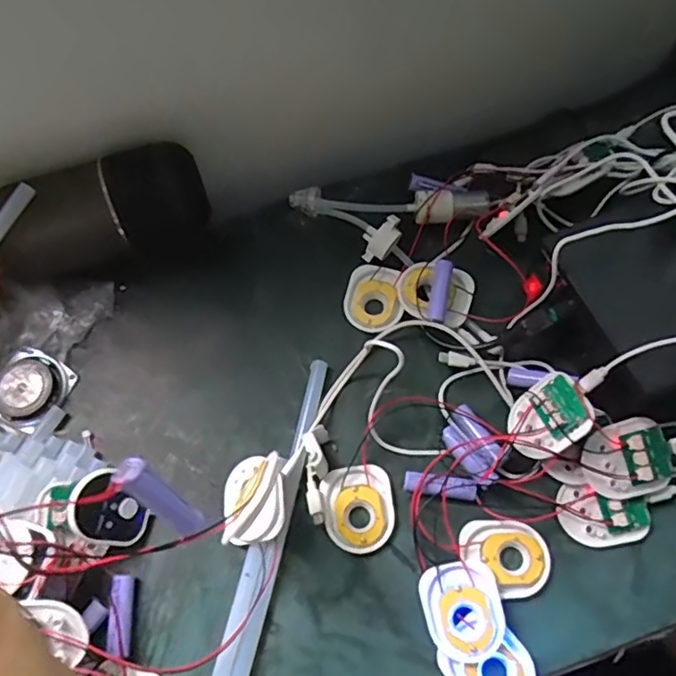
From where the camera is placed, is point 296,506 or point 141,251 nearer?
point 296,506

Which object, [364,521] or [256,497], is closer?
[256,497]

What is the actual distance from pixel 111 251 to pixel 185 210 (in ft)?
0.221

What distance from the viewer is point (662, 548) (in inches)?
15.75

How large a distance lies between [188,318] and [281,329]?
7.8cm

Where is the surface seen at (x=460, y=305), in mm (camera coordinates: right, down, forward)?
(98, -26, 477)

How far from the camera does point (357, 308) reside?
48.4cm

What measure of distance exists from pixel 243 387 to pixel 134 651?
0.194 metres

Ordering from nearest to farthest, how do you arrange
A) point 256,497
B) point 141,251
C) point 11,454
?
point 256,497
point 11,454
point 141,251

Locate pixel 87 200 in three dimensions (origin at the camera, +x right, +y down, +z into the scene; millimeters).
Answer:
(-192, -106, 458)

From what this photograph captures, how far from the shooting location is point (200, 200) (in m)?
0.506

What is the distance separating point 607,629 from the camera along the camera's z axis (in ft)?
1.270

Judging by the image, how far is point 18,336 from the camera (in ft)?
1.567

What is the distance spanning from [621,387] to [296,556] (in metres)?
0.245

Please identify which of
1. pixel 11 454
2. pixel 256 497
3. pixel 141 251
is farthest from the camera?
pixel 141 251

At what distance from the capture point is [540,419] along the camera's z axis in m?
0.400

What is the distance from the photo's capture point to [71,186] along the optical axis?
455mm

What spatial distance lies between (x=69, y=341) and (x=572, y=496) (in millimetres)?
399

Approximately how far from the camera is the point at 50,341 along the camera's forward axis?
0.478 metres

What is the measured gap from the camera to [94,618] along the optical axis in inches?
15.30

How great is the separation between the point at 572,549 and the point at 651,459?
80 millimetres

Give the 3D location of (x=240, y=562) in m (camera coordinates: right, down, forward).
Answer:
(-0.067, 0.154, 0.409)

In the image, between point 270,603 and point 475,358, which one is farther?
point 475,358
